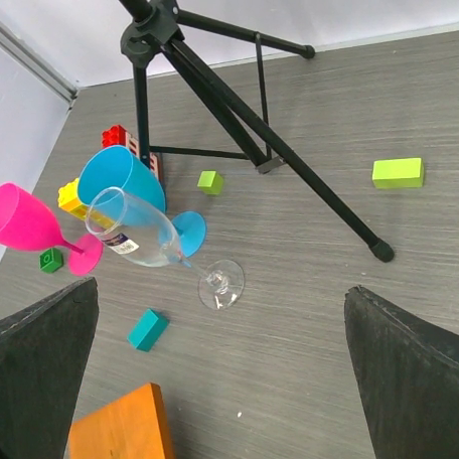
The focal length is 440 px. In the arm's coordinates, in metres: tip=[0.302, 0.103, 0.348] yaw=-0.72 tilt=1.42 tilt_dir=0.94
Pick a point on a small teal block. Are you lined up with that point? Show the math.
Small teal block: pixel (150, 326)
Spot straight below the gripper: (395, 415)
Gap right in the picture ≈ -0.277 m
Gap up in the picture ≈ 0.120 m
Picture right, in the arm's axes = (cos(yaw), sin(yaw)) = (cos(-0.72), sin(-0.72)) = (0.752, -0.659)
Picture up, in the arm's axes = (-sin(yaw), cos(yaw)) = (0.659, 0.752)
Move = gap right × picture right + gap up × picture up = -0.277 × (0.752, -0.659) + 0.120 × (0.659, 0.752) = (-0.129, 0.273) m
Target = tip + move = (0.302, 0.103) + (-0.129, 0.273) = (0.173, 0.376) m
Distance to move = √((-0.129)² + 0.273²) = 0.302 m
Lined up (within 0.02 m)? 0.302 ≥ 0.02, so no
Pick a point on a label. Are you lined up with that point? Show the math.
Label: pixel (121, 244)
Spot straight below the gripper: (395, 415)
Gap right in the picture ≈ -0.182 m
Gap up in the picture ≈ 0.133 m
Picture right, in the arm's axes = (cos(yaw), sin(yaw)) = (cos(-0.72), sin(-0.72)) = (0.752, -0.659)
Picture up, in the arm's axes = (-sin(yaw), cos(yaw)) = (0.659, 0.752)
Move = gap right × picture right + gap up × picture up = -0.182 × (0.752, -0.659) + 0.133 × (0.659, 0.752) = (-0.049, 0.220) m
Target = tip + move = (0.302, 0.103) + (-0.049, 0.220) = (0.253, 0.323) m
Distance to move = √((-0.049)² + 0.220²) = 0.225 m
Lined up (within 0.02 m)? 0.225 ≥ 0.02, so no
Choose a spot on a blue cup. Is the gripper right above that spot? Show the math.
Blue cup: pixel (115, 168)
Spot straight below the gripper: (395, 415)
Gap right in the picture ≈ -0.256 m
Gap up in the picture ≈ 0.282 m
Picture right, in the arm's axes = (cos(yaw), sin(yaw)) = (cos(-0.72), sin(-0.72)) = (0.752, -0.659)
Picture up, in the arm's axes = (-sin(yaw), cos(yaw)) = (0.659, 0.752)
Move = gap right × picture right + gap up × picture up = -0.256 × (0.752, -0.659) + 0.282 × (0.659, 0.752) = (-0.007, 0.381) m
Target = tip + move = (0.302, 0.103) + (-0.007, 0.381) = (0.295, 0.484) m
Distance to move = √((-0.007)² + 0.381²) = 0.381 m
Lined up (within 0.02 m)? 0.381 ≥ 0.02, so no
